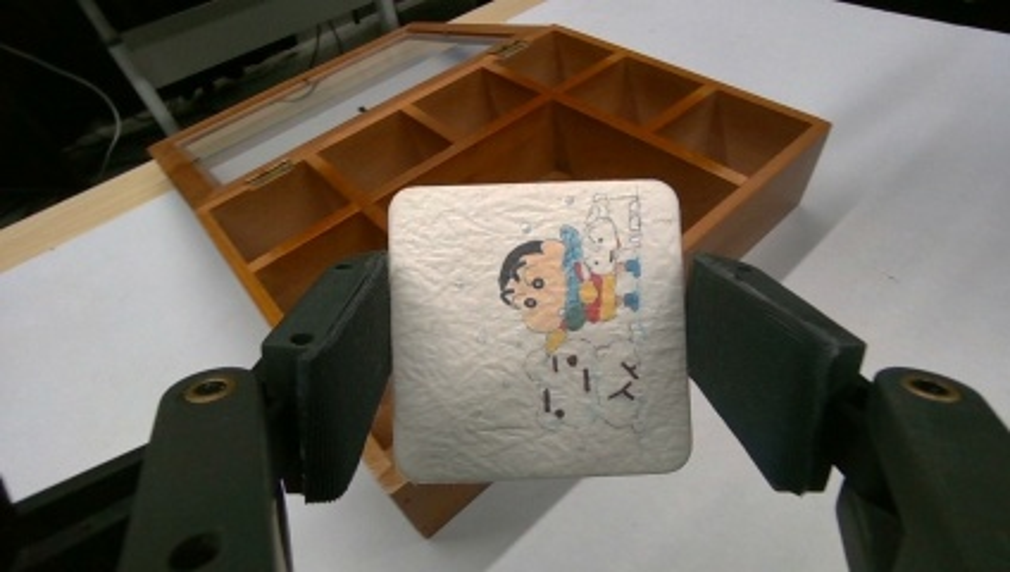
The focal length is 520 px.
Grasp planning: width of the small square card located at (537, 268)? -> 5 cm
